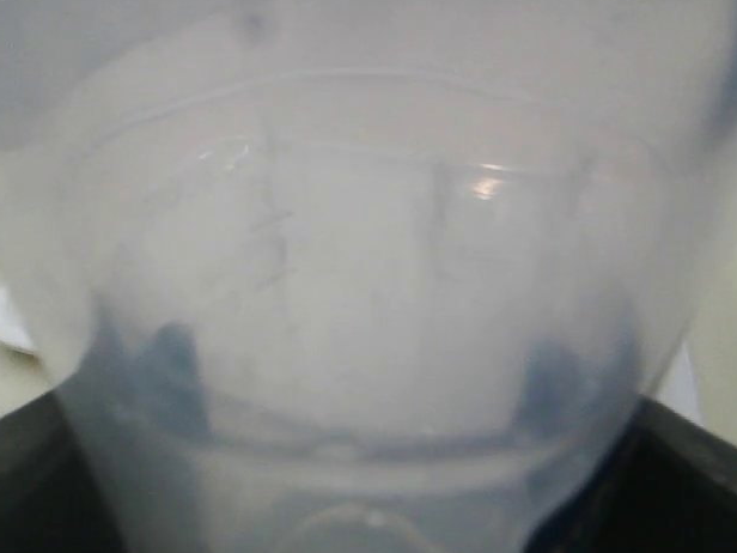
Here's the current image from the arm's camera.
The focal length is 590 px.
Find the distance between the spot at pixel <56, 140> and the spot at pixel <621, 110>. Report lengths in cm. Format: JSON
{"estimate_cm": 28.8}
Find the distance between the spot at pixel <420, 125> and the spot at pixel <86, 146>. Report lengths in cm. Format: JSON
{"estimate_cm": 16.2}
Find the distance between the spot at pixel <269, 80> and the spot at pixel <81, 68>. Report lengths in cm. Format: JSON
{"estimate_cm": 9.3}
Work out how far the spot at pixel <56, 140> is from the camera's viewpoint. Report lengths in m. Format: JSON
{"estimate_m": 0.276}
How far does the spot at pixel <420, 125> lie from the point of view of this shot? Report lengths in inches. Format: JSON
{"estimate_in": 11.9}
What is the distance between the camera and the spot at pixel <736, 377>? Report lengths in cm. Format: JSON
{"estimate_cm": 19.9}
